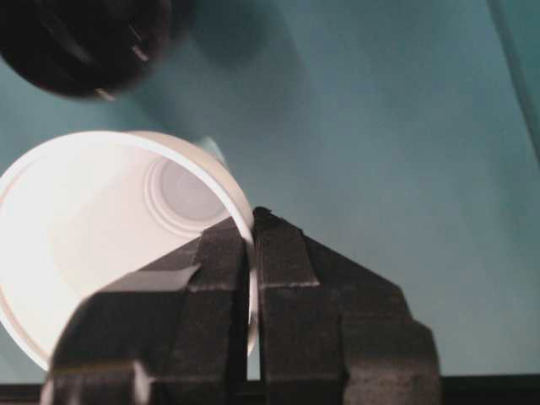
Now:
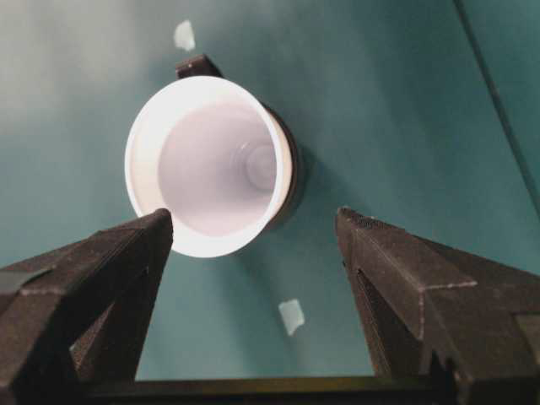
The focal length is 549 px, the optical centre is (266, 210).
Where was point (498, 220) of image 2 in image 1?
[436, 24]
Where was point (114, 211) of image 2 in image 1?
out of view
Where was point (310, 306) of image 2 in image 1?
[230, 150]
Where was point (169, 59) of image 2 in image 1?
out of view
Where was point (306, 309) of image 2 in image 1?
[226, 154]
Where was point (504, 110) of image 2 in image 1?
out of view
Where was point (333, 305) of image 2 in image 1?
[255, 146]
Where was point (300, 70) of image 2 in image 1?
out of view
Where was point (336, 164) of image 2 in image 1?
out of view
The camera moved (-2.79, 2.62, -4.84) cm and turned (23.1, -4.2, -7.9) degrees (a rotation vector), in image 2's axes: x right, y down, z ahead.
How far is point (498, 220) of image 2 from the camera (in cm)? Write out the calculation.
Match in image 1: (436, 24)
Lens distortion: small
Corrected for the turn = (436, 24) rotated by (-23.1, 4.2, 7.9) degrees = (482, 277)
Parallax in y = 277 - 220 = 57 px
Pixels from centre = 277 - 210 = 67 px
Depth = (focal length * move down - pixels from centre * move ahead) / parallax = (549 * 2.62 - 67 * (-4.84)) / 57 = (1438.38 - (-324.28)) / 57 = 1762.66 / 57 = 30.9 cm
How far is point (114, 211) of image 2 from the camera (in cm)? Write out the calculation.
Match in image 1: out of view, so can't triangulate
Depth ≈ 35.2 cm
